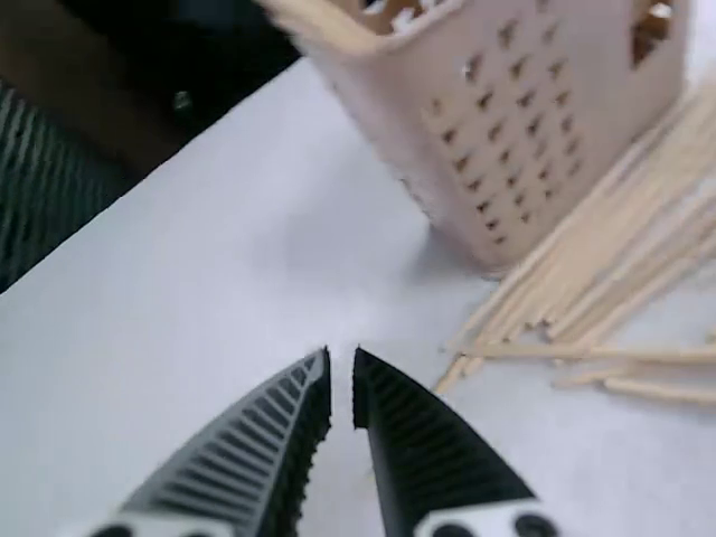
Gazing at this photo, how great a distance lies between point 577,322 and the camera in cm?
22.8

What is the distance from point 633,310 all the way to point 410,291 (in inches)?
4.40

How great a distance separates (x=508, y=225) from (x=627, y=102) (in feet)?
0.24

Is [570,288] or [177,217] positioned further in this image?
[177,217]

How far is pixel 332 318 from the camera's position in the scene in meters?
0.31

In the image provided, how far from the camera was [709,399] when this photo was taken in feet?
0.64

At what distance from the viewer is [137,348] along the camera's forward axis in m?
0.39

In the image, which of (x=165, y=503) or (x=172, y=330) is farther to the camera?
(x=172, y=330)

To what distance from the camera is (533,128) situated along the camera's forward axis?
20.8 cm

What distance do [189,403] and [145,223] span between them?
0.20m

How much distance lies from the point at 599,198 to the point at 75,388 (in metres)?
0.40

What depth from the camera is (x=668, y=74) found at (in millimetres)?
230

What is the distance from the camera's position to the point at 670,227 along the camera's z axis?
0.761ft

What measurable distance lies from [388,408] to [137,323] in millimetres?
343

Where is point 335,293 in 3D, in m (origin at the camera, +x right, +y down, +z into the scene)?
(-0.015, 0.015, 0.313)

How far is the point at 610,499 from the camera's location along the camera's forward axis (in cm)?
19.9

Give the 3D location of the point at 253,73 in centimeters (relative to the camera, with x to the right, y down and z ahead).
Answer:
(-14.9, -27.8, 71.9)

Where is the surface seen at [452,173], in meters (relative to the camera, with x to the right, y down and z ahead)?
(0.038, -0.038, 0.202)

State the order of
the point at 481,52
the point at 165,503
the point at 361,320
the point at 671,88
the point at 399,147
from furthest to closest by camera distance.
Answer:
the point at 361,320 → the point at 671,88 → the point at 399,147 → the point at 481,52 → the point at 165,503

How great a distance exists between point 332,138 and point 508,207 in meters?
0.18

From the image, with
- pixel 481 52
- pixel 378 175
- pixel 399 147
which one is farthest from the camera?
pixel 378 175

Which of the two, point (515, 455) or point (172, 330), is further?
point (172, 330)

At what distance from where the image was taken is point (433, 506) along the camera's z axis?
83 mm
